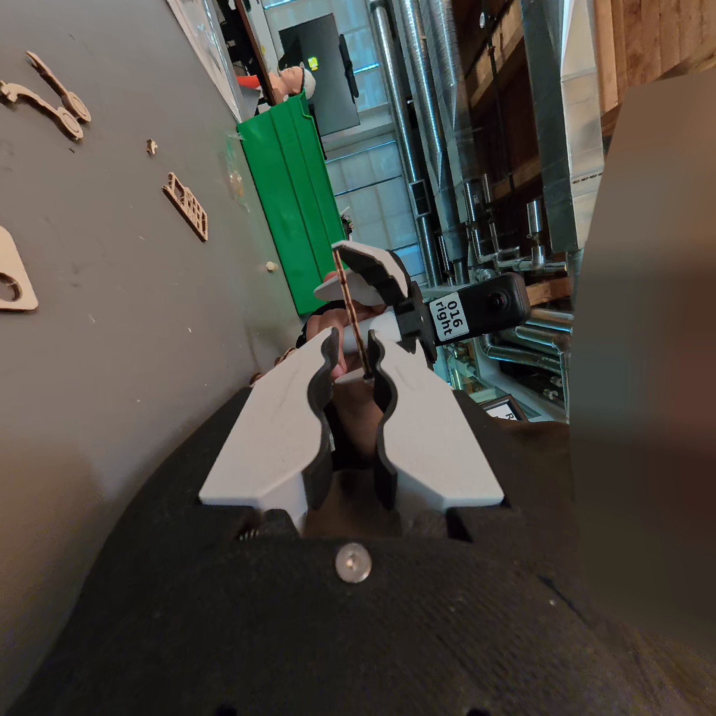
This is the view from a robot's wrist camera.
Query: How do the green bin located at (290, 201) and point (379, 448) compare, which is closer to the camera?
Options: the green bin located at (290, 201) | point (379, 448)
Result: point (379, 448)
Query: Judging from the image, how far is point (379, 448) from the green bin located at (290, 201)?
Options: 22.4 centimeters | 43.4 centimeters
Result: 43.4 centimeters
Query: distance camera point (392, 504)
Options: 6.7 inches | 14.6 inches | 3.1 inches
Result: 3.1 inches
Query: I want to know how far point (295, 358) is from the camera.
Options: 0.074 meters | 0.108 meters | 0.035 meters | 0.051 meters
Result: 0.108 meters
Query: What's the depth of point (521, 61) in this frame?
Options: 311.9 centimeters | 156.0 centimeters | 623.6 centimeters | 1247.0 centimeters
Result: 311.9 centimeters
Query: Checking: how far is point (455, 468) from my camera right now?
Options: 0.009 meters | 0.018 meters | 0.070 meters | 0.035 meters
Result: 0.070 meters
